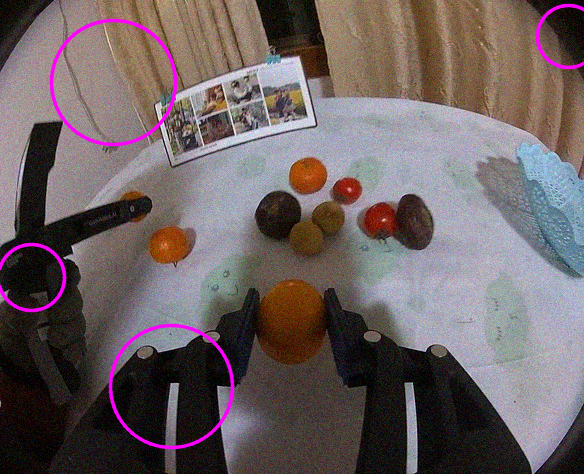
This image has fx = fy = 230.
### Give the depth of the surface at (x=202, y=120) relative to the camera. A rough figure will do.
roughly 35 centimeters

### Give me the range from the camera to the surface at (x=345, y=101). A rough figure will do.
roughly 39 centimeters

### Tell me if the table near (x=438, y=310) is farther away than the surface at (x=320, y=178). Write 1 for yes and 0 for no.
0

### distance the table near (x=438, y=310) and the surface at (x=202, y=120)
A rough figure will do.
roughly 44 centimeters

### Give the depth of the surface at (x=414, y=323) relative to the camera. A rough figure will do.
roughly 12 centimeters

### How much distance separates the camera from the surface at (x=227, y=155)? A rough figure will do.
roughly 35 centimeters

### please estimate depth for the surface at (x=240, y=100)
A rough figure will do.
roughly 34 centimeters

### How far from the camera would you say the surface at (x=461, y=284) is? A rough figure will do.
roughly 12 centimeters

